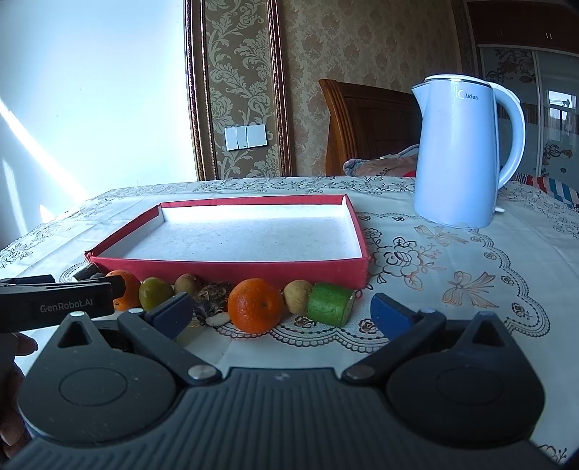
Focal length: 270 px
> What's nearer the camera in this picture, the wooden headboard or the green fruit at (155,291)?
The green fruit.
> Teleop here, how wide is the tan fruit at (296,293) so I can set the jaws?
0.8 inches.
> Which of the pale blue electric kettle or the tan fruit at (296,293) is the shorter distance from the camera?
The tan fruit.
